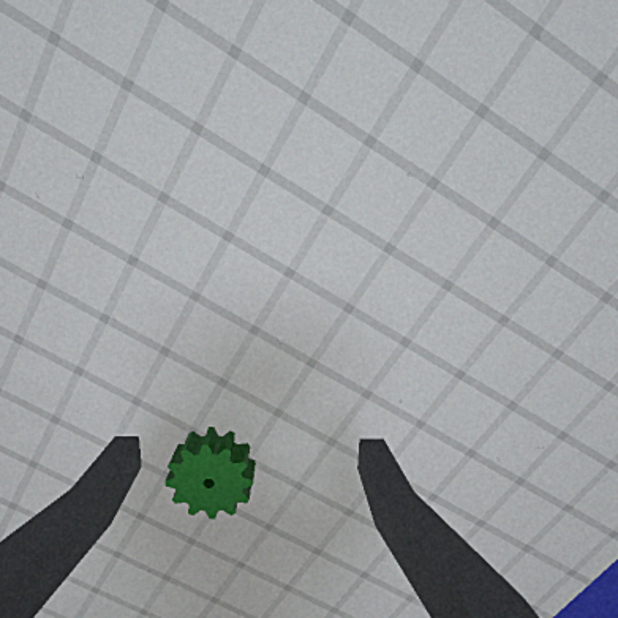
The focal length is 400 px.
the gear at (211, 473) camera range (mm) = 231
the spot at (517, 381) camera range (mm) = 244
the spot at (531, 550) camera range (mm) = 279
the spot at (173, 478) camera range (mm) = 231
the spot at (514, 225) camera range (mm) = 219
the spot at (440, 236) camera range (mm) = 219
